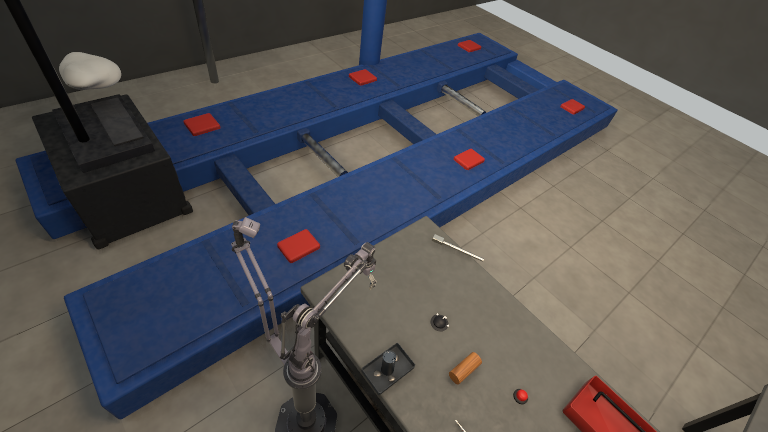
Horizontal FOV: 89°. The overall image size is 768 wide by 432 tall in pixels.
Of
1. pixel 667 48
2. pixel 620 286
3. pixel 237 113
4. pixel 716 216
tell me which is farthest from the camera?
pixel 667 48

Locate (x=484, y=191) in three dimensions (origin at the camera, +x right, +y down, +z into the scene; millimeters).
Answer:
(952, -232, 3732)

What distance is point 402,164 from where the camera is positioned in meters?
3.68

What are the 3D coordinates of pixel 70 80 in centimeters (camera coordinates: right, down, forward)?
(-220.6, -95.3, 277.2)

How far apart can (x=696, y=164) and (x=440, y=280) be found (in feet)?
15.02

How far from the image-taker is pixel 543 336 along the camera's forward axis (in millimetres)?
2086

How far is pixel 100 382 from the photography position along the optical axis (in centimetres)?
216.9

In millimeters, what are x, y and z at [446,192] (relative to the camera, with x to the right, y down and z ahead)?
(557, -209, 3509)

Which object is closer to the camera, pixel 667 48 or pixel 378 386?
pixel 378 386

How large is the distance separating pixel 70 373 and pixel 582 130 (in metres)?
5.12

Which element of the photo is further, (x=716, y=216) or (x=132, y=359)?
(x=716, y=216)

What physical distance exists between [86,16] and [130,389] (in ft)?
12.68

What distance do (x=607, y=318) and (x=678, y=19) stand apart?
214.80 inches

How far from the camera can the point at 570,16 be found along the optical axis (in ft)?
23.64

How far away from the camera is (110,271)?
9.742ft

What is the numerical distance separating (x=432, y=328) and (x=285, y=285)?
1.13 m

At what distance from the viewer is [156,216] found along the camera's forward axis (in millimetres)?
3242

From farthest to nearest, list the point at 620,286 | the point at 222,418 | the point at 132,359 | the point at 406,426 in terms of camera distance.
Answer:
the point at 620,286 > the point at 222,418 > the point at 132,359 > the point at 406,426

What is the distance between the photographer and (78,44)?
13.486ft

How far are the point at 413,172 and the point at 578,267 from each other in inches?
67.76

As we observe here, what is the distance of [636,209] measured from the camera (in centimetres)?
419.8

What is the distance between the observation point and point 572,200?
416.8cm

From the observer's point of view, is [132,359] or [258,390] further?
[258,390]
